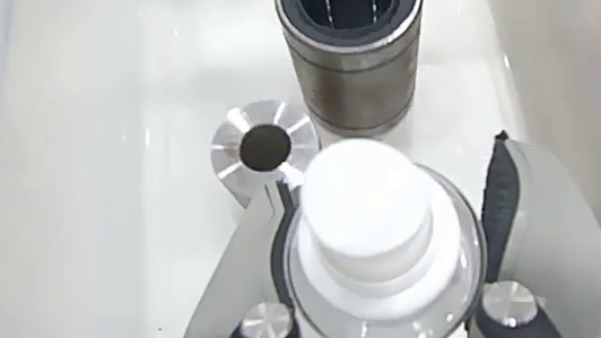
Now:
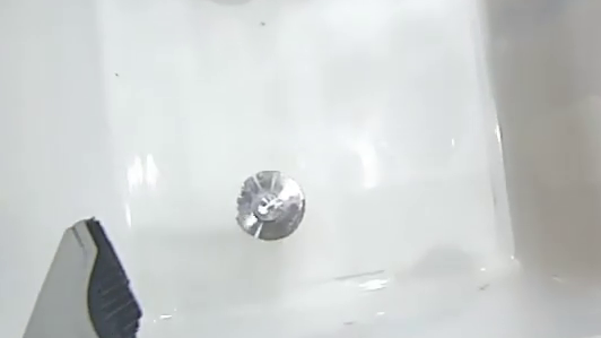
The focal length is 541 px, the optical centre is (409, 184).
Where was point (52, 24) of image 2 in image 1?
[97, 284]
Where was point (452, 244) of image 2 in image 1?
out of view
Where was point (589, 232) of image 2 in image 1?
out of view
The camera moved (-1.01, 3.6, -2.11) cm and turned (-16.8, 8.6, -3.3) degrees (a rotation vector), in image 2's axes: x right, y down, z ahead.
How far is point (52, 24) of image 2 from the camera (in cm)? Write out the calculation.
Match in image 1: (97, 284)
Lens distortion: too large to triangulate
Estimated depth ≈ 20.8 cm
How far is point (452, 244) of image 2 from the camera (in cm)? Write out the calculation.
Match in image 1: out of view, so can't triangulate
Estimated depth ≈ 24.5 cm
